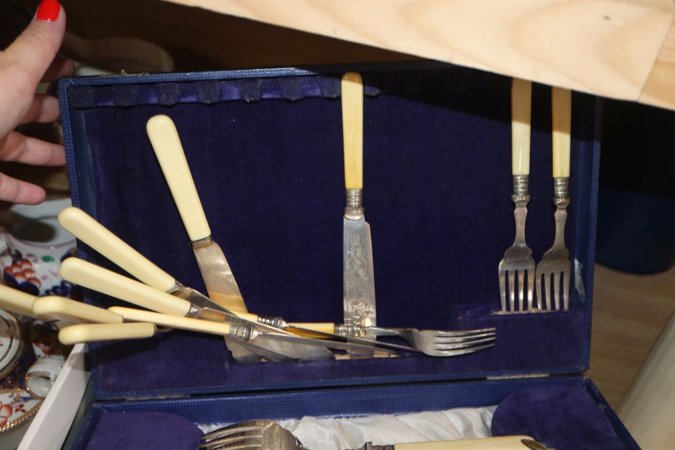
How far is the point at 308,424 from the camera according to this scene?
0.63 metres

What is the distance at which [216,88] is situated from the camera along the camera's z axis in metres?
0.54

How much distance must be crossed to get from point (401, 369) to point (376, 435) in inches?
2.9

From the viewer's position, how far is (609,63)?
14.2 inches

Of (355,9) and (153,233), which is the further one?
(153,233)

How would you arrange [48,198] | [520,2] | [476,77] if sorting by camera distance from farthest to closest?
[48,198]
[476,77]
[520,2]

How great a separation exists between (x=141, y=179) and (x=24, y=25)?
372 millimetres

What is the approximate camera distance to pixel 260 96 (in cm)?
54

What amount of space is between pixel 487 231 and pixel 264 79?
10.9 inches

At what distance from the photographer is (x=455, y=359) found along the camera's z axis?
63 centimetres

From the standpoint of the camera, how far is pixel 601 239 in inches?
38.5

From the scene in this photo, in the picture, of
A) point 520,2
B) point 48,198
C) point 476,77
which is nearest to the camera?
point 520,2

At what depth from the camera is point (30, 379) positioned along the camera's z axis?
0.61 m

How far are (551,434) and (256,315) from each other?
1.06 feet

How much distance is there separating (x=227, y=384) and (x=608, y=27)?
1.60ft

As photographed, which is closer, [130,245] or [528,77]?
[528,77]

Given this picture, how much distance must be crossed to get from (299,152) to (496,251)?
24cm

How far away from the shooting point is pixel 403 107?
57cm

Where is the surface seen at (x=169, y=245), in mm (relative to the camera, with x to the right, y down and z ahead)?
(-172, 21, 600)

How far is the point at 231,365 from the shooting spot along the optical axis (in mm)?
631

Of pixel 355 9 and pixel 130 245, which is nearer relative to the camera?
pixel 355 9

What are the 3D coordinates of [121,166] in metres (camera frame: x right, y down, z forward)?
(-0.21, -0.06, 0.57)

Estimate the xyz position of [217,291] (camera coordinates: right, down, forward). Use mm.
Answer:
(-124, 69, 603)
